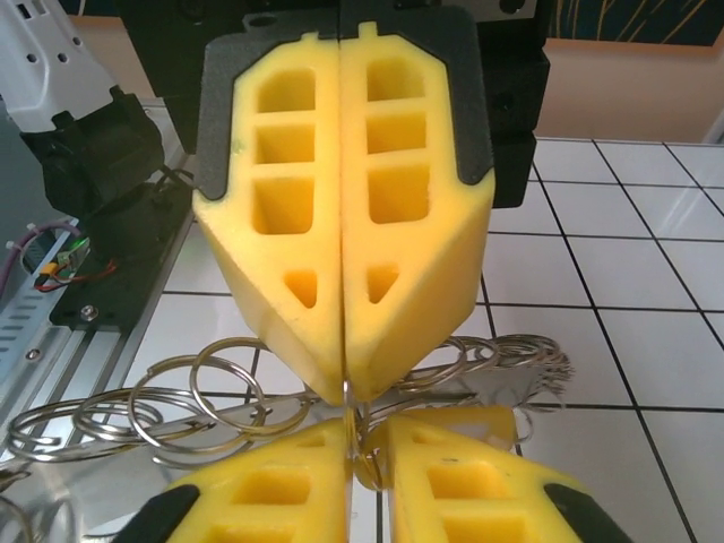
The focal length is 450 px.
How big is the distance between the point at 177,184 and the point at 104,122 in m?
0.162

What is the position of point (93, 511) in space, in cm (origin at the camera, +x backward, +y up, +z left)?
(-28.1, -15.0, 17.1)

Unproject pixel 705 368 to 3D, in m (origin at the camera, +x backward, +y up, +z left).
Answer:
(-0.369, -0.077, -0.287)

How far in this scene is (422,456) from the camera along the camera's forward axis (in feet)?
0.236

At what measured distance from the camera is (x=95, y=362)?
1.167 ft

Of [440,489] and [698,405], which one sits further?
[698,405]

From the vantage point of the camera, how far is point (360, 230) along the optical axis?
0.070 m

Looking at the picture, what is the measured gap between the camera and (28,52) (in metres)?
0.287

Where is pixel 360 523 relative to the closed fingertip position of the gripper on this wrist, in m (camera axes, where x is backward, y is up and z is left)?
(-0.189, -0.122, 0.003)

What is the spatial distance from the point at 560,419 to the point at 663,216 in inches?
12.41

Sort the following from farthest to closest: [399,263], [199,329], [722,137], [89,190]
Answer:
[722,137] → [199,329] → [89,190] → [399,263]

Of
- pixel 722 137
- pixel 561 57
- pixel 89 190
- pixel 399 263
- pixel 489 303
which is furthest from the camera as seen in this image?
pixel 722 137

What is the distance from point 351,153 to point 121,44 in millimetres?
681

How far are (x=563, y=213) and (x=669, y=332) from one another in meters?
0.171

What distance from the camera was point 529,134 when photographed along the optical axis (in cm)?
12.6

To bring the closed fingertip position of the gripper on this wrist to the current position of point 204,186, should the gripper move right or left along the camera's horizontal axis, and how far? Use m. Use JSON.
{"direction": "left", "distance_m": 0.028}

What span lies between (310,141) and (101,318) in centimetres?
36.6

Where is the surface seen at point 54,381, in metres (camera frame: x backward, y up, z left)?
(-0.343, -0.082, 0.238)

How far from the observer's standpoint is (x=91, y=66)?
1.051 feet

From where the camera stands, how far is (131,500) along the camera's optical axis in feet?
0.937

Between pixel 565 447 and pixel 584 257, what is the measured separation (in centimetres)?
21.4

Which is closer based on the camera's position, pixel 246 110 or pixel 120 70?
pixel 246 110

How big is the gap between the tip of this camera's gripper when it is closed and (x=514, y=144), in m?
0.088

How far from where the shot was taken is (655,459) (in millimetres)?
315

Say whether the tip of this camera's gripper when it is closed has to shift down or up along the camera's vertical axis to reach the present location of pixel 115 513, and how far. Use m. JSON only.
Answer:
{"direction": "down", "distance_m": 0.116}

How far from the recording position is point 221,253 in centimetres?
7.4

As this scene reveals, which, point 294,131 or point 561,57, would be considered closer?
point 294,131
